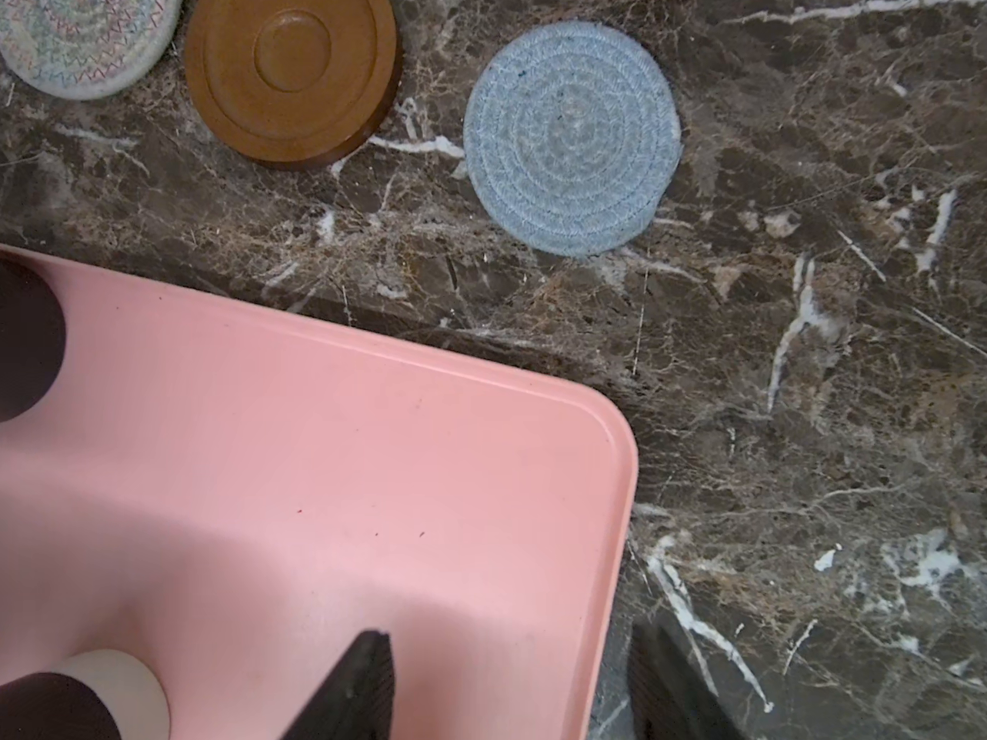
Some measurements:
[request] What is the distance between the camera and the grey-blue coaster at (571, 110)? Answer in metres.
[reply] 0.25 metres
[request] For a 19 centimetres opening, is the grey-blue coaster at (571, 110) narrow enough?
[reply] yes
